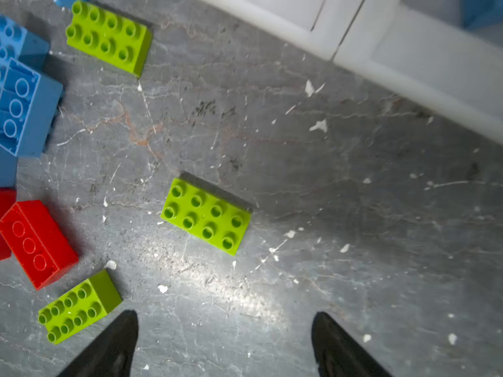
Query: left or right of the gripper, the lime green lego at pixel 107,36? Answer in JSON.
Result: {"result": "left"}
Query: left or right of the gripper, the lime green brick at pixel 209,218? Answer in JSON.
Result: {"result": "left"}
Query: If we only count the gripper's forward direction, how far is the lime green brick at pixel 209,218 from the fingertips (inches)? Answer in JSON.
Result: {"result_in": 2.9}
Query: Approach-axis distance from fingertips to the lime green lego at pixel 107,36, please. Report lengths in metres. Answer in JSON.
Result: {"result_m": 0.137}
